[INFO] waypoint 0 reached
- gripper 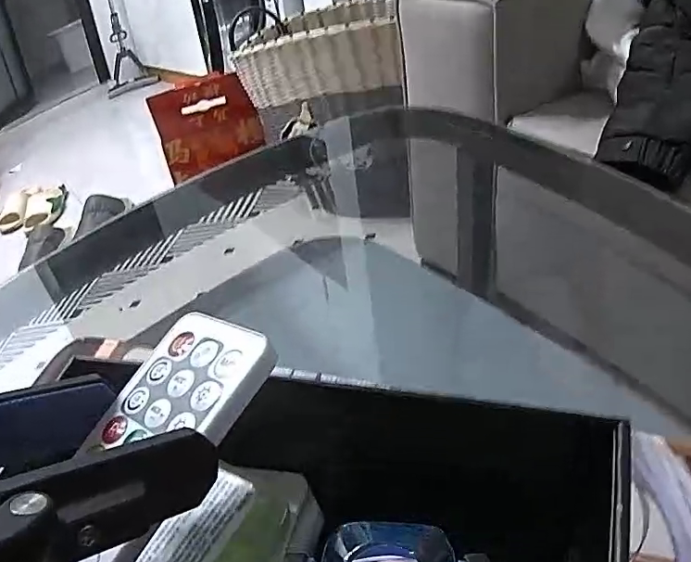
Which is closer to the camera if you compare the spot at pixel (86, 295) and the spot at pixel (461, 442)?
The spot at pixel (461, 442).
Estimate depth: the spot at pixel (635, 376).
23.8 cm.
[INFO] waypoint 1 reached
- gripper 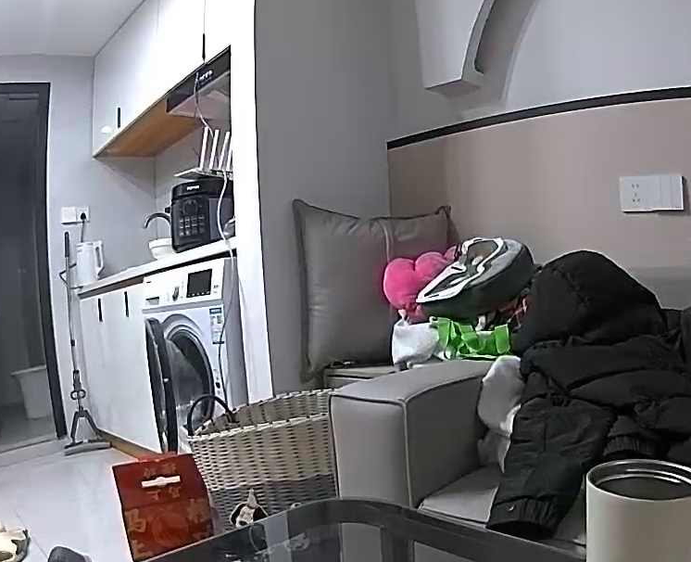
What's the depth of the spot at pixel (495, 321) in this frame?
134.3 cm.
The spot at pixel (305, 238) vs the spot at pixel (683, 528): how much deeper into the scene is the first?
136.4 cm.
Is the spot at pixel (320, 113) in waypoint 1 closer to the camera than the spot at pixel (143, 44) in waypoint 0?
Yep.
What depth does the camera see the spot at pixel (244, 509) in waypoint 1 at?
121.9 cm.
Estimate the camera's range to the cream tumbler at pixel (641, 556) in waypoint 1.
28.7 cm.
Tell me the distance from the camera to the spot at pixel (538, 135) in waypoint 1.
156.3 cm.
